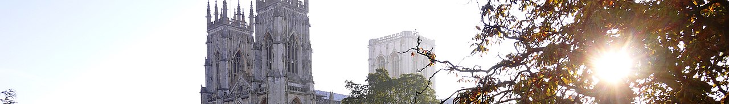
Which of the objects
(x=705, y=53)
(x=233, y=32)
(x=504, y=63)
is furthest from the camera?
(x=233, y=32)

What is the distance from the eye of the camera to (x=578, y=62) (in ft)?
21.6

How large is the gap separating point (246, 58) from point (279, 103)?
14.9 meters

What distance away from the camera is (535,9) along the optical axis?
8.47m

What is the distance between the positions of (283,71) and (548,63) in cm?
3656

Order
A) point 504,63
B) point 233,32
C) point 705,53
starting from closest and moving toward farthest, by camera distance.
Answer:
point 705,53
point 504,63
point 233,32

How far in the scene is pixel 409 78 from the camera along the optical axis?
34469 millimetres

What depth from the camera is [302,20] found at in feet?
148

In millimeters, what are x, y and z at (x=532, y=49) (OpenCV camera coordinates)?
(1779, -24, 7883)

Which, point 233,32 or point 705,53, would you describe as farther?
point 233,32

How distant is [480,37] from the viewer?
9.51 m

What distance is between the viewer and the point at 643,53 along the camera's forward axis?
5859 millimetres

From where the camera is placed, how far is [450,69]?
8234 millimetres

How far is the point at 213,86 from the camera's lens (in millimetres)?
55188

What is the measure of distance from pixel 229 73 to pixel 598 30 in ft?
163

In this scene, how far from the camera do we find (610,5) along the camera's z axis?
6480 mm

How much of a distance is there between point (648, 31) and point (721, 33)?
2.17ft

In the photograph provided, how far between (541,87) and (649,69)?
1.50 meters

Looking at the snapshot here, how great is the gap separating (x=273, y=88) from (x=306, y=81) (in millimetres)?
3061

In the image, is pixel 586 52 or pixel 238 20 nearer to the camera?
pixel 586 52

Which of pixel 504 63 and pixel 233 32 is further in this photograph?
pixel 233 32

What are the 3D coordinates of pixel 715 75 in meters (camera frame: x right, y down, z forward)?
(2.93, 0.20, 6.24)

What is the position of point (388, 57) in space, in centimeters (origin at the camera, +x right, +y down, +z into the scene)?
(250, 53, 7694)
